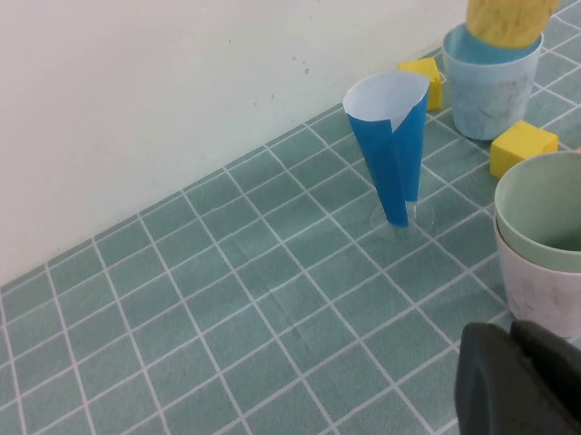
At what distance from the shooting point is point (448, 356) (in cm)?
36.9

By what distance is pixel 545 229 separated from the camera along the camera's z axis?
1.186ft

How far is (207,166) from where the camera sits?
56.7 cm

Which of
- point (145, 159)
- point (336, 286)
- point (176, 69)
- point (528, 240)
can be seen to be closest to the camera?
point (528, 240)

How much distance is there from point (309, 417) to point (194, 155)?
0.959 feet

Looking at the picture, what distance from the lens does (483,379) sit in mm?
94

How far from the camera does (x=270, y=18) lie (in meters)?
0.506

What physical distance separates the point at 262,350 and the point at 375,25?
35.3 cm

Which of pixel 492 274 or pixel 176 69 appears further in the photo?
pixel 176 69

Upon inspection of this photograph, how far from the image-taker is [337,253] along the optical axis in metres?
0.454

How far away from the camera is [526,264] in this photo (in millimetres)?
311

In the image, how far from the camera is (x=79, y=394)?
0.423m

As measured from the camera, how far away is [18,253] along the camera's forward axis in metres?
0.522

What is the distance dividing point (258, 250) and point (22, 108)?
0.223 meters

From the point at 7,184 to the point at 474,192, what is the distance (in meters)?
0.397

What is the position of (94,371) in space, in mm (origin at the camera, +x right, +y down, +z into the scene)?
(-155, 117, 434)

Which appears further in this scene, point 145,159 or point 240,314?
point 145,159

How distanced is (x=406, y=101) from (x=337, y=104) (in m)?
0.230

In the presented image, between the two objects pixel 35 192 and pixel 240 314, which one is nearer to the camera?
pixel 240 314

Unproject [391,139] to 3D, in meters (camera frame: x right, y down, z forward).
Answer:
(0.066, -0.056, 0.368)

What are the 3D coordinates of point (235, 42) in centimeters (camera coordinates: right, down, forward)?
(-5.2, -16.4, 50.3)

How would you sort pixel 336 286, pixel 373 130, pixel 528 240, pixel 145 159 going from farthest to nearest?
pixel 145 159, pixel 336 286, pixel 373 130, pixel 528 240

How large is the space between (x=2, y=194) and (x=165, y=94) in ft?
0.543
